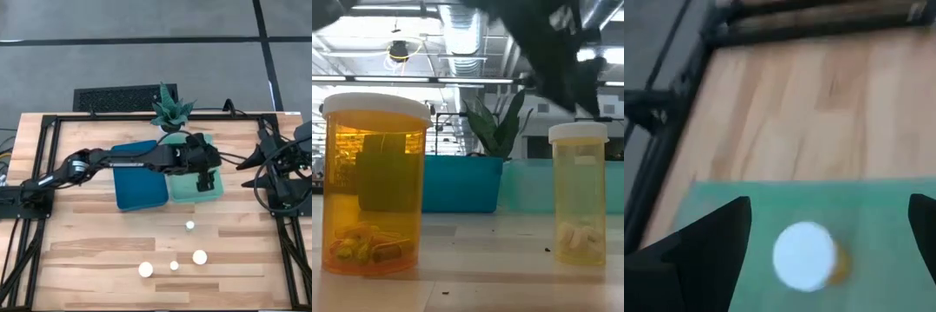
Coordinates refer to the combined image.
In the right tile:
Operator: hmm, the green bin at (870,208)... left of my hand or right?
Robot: To bring the tool in line with the green bin at (870,208), nudge it right.
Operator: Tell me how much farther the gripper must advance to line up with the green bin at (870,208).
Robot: Along the gripper's pointing direction, the green bin at (870,208) lies ahead of the fingertips by 0.129 m.
